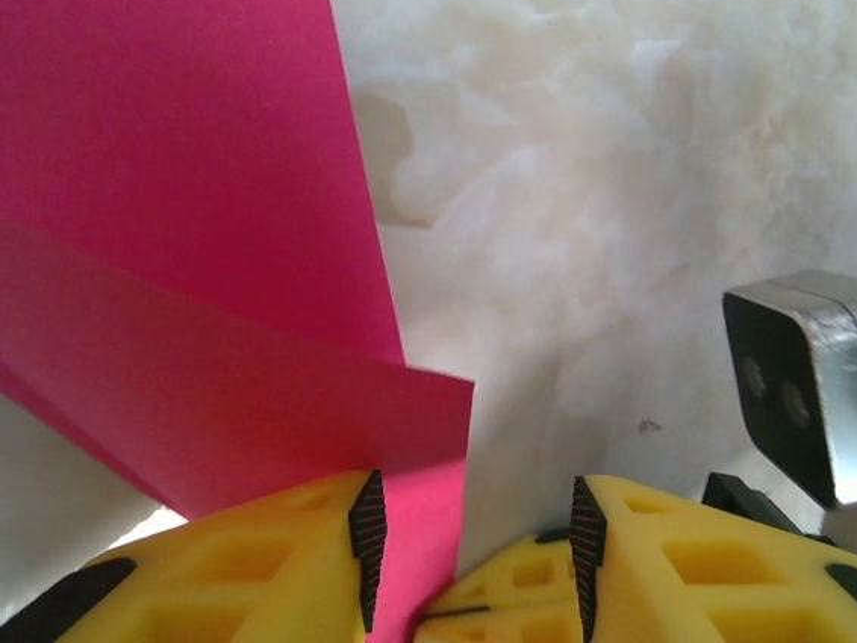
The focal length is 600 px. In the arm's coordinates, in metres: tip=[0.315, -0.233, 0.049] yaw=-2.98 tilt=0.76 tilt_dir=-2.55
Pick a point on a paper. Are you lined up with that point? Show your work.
Paper: pixel (239, 205)
Spot straight below the gripper: (367, 433)
Error right in the image ≈ -0.024 m
Error up in the image ≈ 0.045 m
Image right, in the arm's axes = (cos(yaw), sin(yaw)) = (cos(-2.98), sin(-2.98)) = (-0.987, -0.161)
Image up, in the arm's axes = (-sin(yaw), cos(yaw)) = (0.161, -0.987)
Move = error right × image right + error up × image up = -0.024 × (-0.987, -0.161) + 0.045 × (0.161, -0.987) = (0.031, -0.041) m
New position = tip + move = (0.315, -0.233) + (0.031, -0.041) = (0.346, -0.274) m
Length of the move = √(0.031² + (-0.041)²) = 0.051 m
Lined up (within 0.02 m)? 0.051 ≥ 0.02, so no
